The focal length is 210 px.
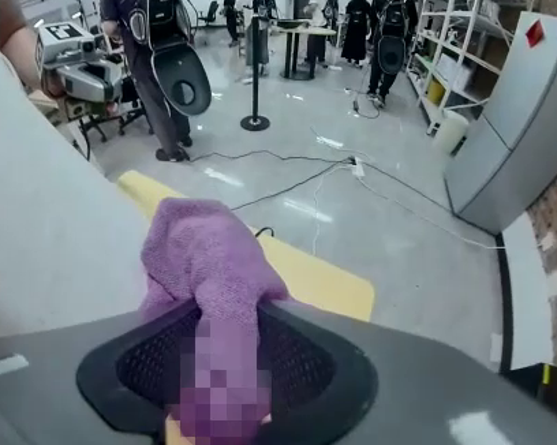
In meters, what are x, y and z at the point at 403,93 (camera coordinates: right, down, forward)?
(2.123, -1.979, 2.860)

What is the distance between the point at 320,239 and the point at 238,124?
4.485 ft

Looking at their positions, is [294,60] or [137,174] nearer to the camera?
[137,174]

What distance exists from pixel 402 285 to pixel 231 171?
135.6cm

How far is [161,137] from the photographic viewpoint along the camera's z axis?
136.7cm

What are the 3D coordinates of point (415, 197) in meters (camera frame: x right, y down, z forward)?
(1.088, -0.174, 1.551)

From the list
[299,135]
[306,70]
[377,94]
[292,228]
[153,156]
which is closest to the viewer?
[292,228]

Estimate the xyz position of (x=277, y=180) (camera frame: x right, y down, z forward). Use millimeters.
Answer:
(0, -301, 1492)

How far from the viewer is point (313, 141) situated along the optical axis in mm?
1805

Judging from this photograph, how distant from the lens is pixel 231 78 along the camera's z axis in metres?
2.607

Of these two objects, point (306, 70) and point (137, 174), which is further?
point (306, 70)

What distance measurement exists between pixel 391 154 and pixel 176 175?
1898 millimetres

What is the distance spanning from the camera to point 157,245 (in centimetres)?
10.4

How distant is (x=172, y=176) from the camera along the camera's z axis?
4.665 ft

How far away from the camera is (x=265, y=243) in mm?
373

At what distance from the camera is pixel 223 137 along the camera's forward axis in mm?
1736

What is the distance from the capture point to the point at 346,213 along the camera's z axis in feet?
4.571

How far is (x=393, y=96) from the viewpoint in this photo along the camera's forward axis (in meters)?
2.714

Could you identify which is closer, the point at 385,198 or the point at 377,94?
the point at 385,198

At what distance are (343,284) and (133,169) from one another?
1786 millimetres

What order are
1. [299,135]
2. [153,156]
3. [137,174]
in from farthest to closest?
[299,135], [153,156], [137,174]

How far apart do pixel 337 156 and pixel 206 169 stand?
1091mm

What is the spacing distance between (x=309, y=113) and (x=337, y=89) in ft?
3.228
